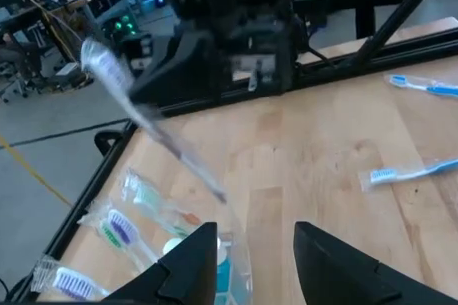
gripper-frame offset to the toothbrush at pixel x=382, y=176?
right: 197 millimetres / down: 89 millimetres / forward: 302 millimetres
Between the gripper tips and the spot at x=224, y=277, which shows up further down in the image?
the spot at x=224, y=277
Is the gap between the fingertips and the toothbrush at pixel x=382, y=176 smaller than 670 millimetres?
yep
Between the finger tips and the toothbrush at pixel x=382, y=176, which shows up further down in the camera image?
the finger tips
